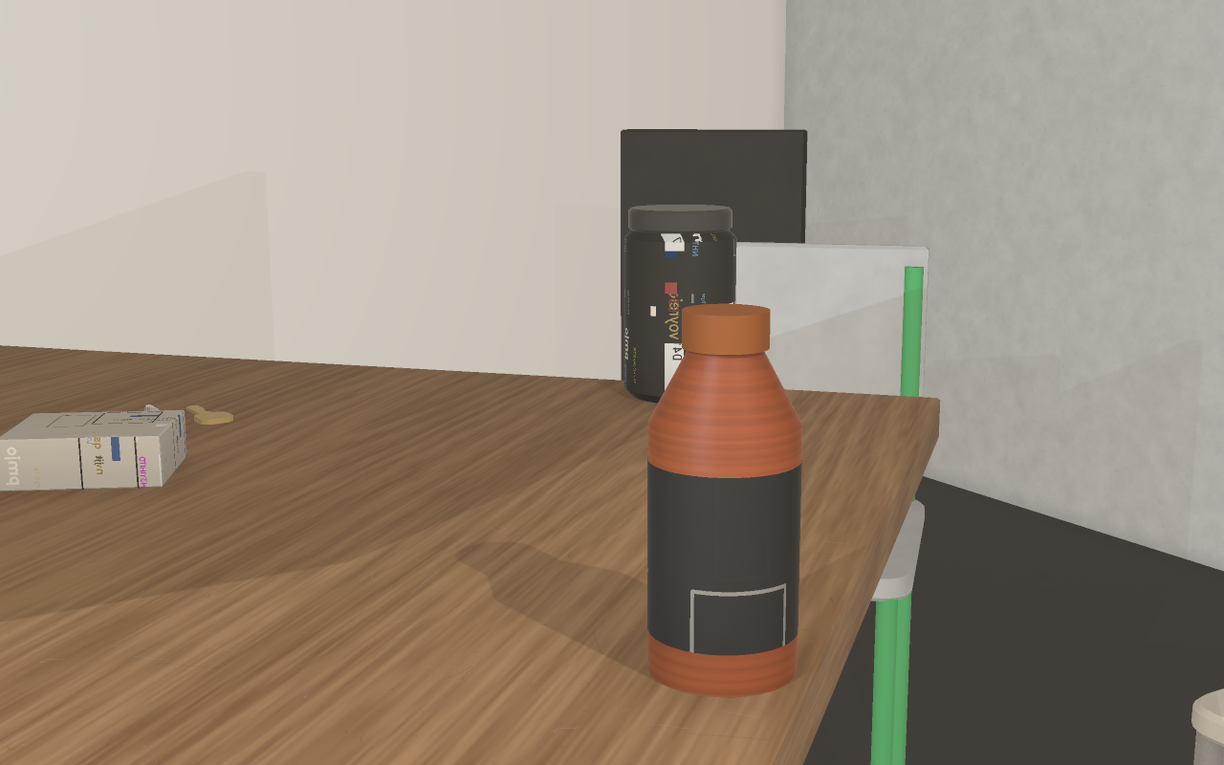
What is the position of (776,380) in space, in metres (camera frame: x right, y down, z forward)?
(0.056, -0.001, 0.484)

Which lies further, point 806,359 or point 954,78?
point 954,78

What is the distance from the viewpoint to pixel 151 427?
0.768 meters

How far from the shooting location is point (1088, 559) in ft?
11.080

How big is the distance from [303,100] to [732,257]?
301.7cm

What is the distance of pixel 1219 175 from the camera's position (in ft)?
10.494

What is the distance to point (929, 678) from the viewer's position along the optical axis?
2.680 metres

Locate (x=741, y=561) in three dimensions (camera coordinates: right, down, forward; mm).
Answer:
(43, 60, 474)

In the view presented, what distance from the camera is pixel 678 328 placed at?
0.945 metres

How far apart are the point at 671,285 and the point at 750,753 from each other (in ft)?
1.739

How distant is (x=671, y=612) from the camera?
48.5cm

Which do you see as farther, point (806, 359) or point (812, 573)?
point (806, 359)

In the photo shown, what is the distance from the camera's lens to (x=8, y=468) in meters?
0.744

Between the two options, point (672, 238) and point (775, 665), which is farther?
point (672, 238)

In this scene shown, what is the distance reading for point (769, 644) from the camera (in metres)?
0.484

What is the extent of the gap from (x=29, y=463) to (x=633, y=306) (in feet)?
1.298

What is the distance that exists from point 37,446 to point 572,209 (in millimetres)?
3523
